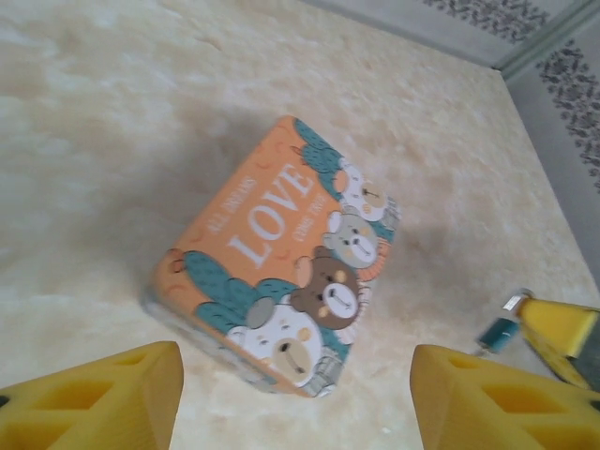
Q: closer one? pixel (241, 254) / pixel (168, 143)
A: Going with pixel (241, 254).
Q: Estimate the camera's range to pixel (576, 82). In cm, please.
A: 66.3 cm or so.
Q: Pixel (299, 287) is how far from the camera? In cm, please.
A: 23.8 cm, roughly.
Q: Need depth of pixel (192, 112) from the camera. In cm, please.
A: Roughly 33.8 cm from the viewpoint.
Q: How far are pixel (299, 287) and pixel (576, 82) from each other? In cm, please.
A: Roughly 72.9 cm.
